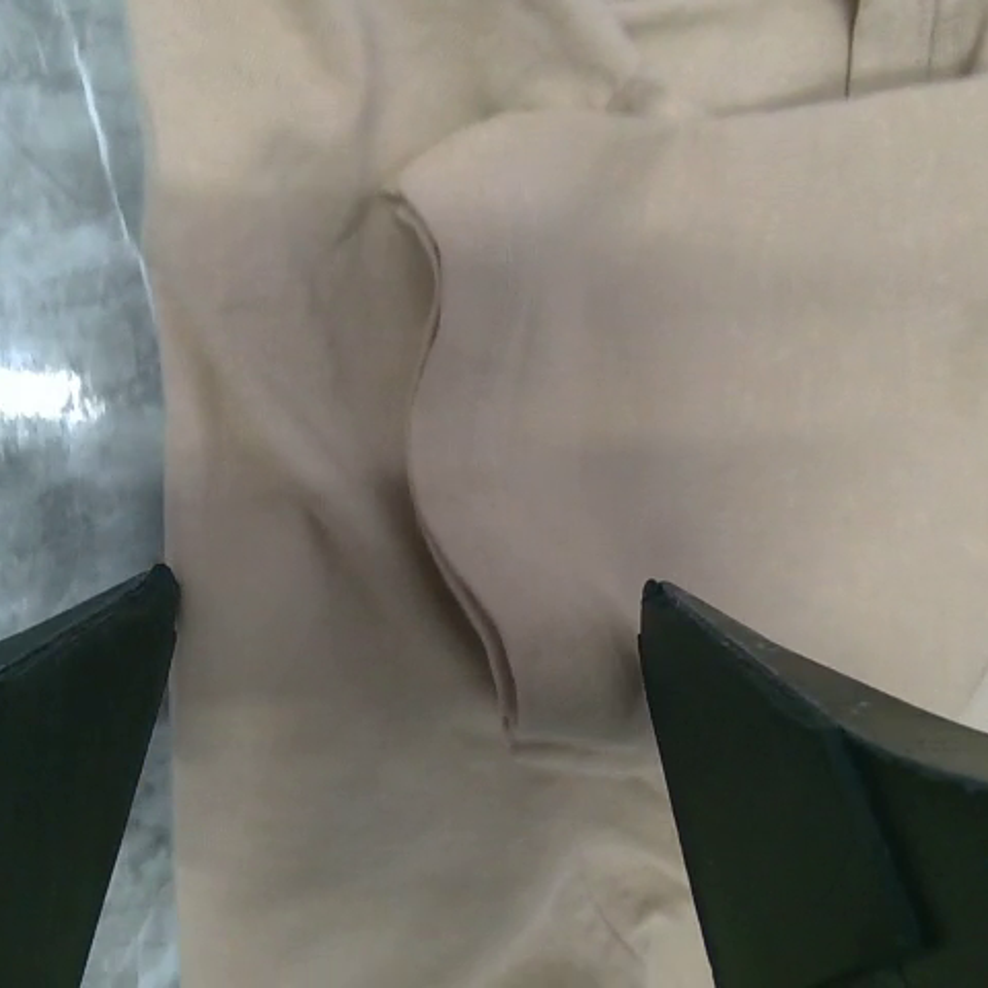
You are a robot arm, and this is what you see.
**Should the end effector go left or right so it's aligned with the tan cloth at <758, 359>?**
Right

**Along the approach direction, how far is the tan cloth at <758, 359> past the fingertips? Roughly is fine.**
About 0.05 m

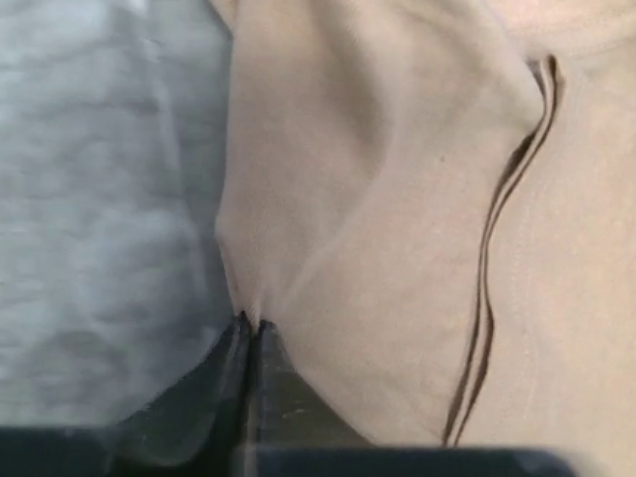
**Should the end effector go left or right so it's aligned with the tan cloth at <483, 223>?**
Right

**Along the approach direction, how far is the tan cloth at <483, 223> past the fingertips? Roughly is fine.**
About 0.04 m

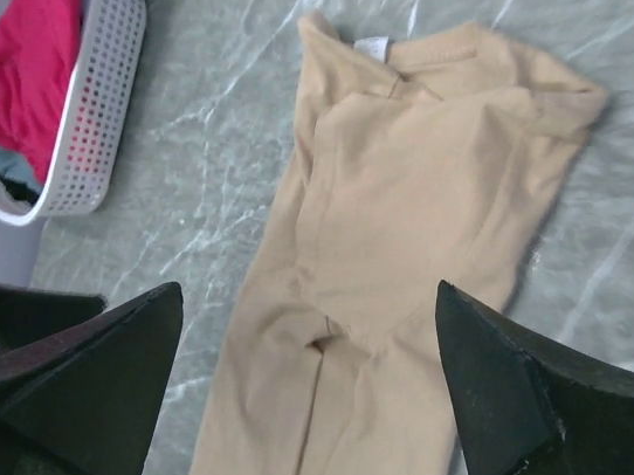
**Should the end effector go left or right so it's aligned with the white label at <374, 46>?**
Right

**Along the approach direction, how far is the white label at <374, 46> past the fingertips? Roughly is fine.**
About 0.28 m

